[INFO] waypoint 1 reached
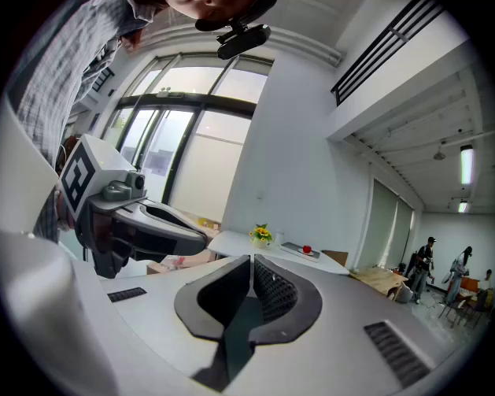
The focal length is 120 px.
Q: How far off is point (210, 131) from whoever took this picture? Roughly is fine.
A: 1.8 m
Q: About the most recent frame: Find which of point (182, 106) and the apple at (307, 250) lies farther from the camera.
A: point (182, 106)
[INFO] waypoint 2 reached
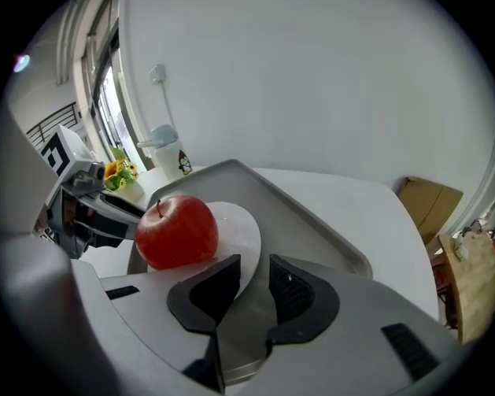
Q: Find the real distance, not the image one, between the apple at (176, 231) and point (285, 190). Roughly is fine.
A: 0.2 m
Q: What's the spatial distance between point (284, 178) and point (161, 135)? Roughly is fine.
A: 0.3 m
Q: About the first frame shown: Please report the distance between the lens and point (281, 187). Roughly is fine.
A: 1.4 m
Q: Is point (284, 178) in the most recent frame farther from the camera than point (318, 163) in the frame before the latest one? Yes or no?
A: no
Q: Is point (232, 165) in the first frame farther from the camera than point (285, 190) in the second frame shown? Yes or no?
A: yes
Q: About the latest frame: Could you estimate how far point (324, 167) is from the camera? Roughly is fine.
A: 0.4 m
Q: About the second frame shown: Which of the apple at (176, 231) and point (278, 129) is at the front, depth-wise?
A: the apple at (176, 231)
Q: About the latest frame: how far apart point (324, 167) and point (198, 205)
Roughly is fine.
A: 0.5 m
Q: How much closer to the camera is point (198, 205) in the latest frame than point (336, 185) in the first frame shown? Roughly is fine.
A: 1.4 m
